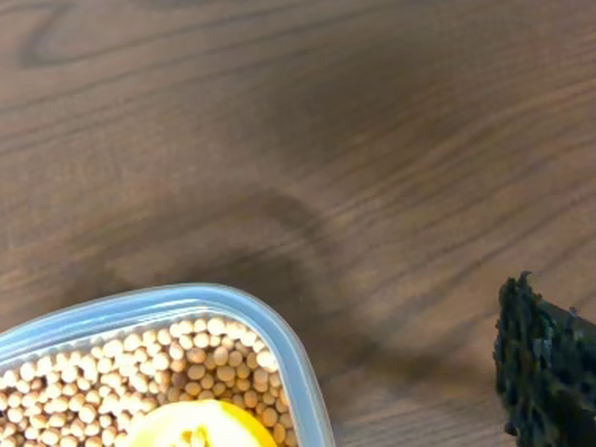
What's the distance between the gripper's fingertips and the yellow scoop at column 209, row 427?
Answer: 10.0 centimeters.
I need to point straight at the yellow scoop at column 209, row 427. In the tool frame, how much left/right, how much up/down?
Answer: 0.6 centimeters left, 8.4 centimeters down.
